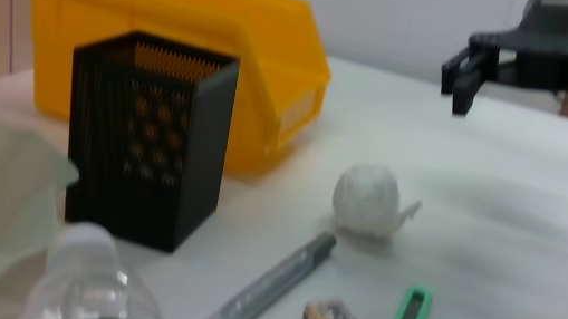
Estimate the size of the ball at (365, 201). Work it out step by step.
Real size ≈ 5.3 cm
Edge pixels: (340, 175), (395, 232)
Apparent size = √((395 - 340)² + (232 - 175)²) = 79 px
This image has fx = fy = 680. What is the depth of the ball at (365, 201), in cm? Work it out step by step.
Distance from the camera = focal length × real size / apparent size = 680 × 5.3 / 79 = 45.6 cm
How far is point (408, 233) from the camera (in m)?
0.485
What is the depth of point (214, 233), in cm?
43.4
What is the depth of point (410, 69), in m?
0.929
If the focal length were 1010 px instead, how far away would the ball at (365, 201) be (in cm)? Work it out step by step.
Distance from the camera = focal length × real size / apparent size = 1010 × 5.3 / 79 = 67.8 cm
